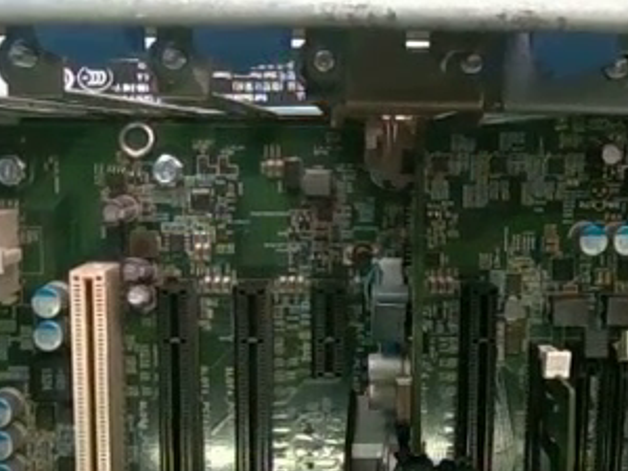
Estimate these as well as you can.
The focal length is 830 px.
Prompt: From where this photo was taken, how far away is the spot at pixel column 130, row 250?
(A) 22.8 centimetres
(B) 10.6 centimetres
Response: (A) 22.8 centimetres

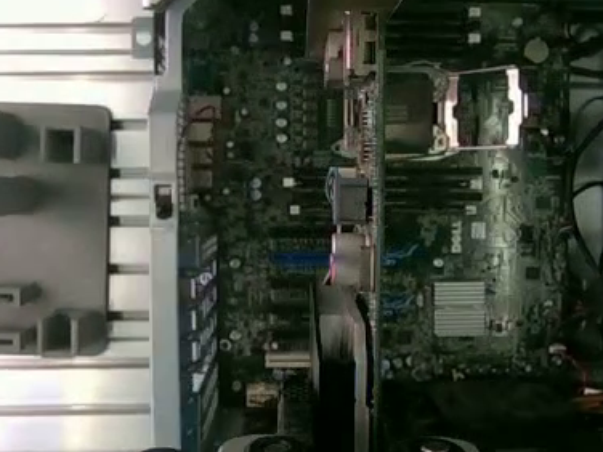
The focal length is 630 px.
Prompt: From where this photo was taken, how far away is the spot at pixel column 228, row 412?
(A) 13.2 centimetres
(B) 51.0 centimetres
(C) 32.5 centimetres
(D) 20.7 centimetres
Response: (B) 51.0 centimetres

